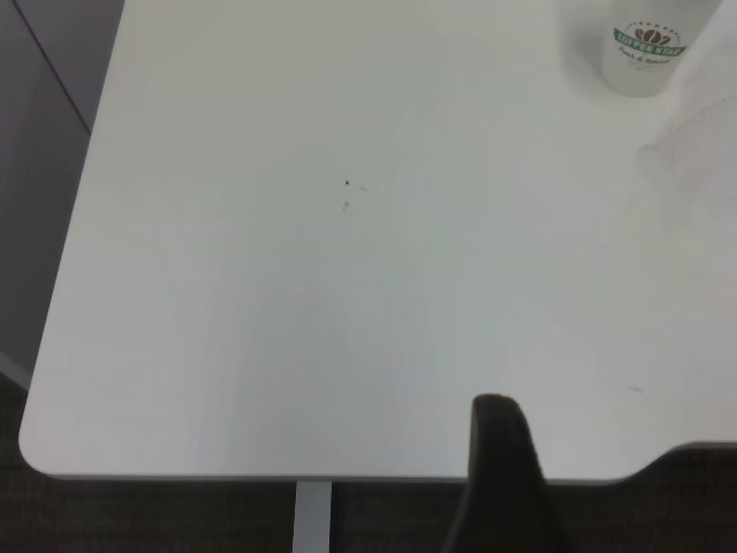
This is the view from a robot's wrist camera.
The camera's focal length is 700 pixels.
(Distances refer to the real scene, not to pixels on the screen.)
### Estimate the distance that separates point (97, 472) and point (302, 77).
Approximately 14.4in

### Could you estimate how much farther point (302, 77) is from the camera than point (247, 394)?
Approximately 5.4in

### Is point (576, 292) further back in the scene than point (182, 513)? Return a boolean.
False

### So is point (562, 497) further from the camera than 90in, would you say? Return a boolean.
False

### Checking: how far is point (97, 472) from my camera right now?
Approximately 18.4in

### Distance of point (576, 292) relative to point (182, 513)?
Approximately 41.2in

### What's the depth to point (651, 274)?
Approximately 20.6in

